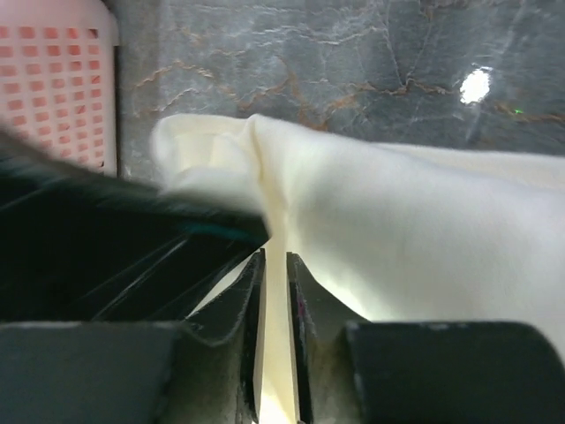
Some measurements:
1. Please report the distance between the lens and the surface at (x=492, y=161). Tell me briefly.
That's 10.2 centimetres.
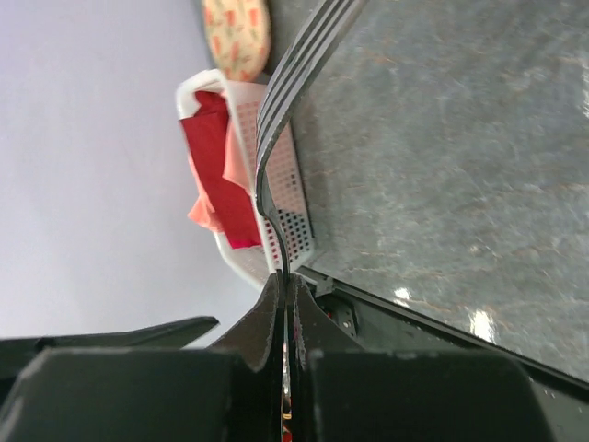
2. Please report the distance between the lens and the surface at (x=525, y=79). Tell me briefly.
That's 25.6 centimetres.
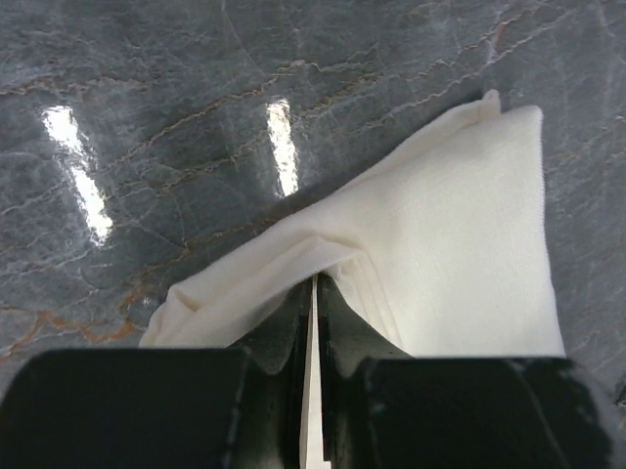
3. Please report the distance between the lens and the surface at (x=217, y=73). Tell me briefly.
That's 11.7 centimetres.
